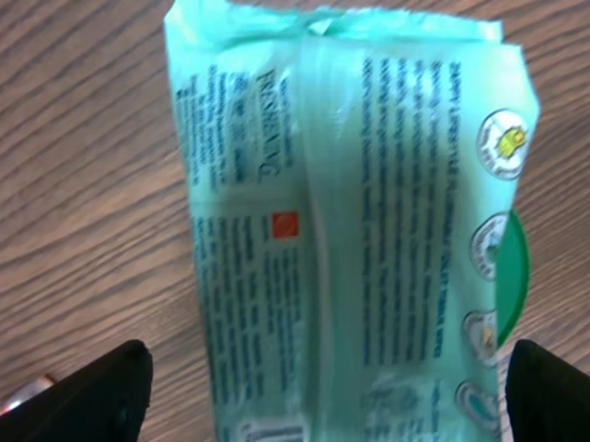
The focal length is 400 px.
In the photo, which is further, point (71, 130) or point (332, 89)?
point (71, 130)

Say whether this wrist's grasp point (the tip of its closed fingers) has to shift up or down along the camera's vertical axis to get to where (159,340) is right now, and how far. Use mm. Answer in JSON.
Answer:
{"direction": "down", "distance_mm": 24}

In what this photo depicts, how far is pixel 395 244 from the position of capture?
0.07m

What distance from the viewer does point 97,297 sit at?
195 millimetres

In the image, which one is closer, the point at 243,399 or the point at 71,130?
the point at 243,399

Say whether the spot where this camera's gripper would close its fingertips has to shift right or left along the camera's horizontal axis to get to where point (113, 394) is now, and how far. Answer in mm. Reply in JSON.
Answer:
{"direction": "left", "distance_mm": 41}

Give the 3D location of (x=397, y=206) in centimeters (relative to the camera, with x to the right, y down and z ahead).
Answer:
(1.9, -0.3, 7.3)

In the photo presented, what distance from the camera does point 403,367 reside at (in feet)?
0.27

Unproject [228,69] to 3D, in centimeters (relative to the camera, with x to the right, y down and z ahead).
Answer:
(-1.2, -2.9, 7.6)

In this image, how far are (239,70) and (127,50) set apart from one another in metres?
0.13

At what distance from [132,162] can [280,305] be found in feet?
0.44

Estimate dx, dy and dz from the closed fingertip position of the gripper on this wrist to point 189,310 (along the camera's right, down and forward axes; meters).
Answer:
(-0.056, 0.009, 0.100)

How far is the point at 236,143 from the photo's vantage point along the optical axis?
77 mm

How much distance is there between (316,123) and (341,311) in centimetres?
3.7

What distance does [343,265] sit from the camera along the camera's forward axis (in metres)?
0.08

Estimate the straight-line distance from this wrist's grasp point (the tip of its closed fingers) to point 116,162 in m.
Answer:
0.14

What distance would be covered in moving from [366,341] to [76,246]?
16.0 centimetres

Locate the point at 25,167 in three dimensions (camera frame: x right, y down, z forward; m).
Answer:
(-0.120, -0.024, 0.186)

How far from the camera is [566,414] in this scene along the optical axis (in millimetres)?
63

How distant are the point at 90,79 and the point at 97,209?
5.7 centimetres

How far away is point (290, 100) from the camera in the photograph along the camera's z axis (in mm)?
73

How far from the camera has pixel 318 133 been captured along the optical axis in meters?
0.07

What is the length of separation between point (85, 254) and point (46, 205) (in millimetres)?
28

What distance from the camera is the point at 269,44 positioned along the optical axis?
0.245 ft

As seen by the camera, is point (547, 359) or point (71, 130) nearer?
point (547, 359)
